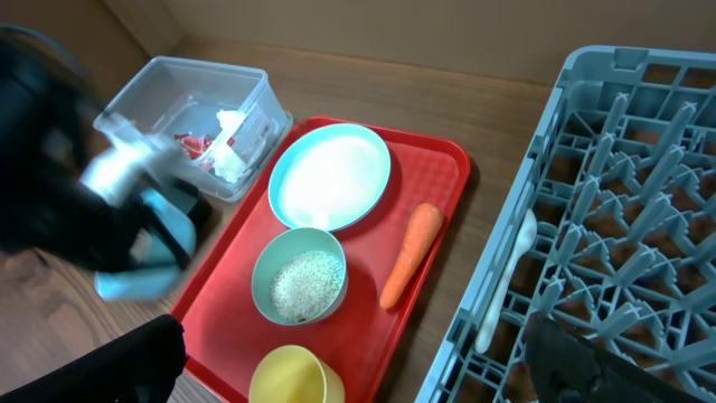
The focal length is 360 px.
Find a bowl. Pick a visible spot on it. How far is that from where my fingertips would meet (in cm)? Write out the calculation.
Where the fingertips would meet: pixel (353, 334), depth ≈ 9.5 cm
Bowl: pixel (294, 378), depth ≈ 35.8 cm
Ahead = object depth - fingertip depth = 35.8 - 9.5 = 26.3 cm
Right of the fingertips ≈ -5.9 cm
Down from the fingertips ≈ 14.1 cm
Distance = sqrt(ahead^2 + right^2 + down^2) = sqrt(26.3^2 + (-5.9)^2 + 14.1^2) = 30.4 cm
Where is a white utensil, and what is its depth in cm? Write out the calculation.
Pixel: (528, 228)
Edge pixels: (480, 351), (534, 216)
Apparent size = sqrt((534 - 480)^2 + (351 - 216)^2) = 145 px
True size ≈ 14.7 cm
Distance from the camera = focal length * true size / apparent size = 360 * 14.7 / 145 = 36.5 cm
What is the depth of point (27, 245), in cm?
25.1
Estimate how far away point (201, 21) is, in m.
0.848
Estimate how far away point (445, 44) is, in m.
0.538
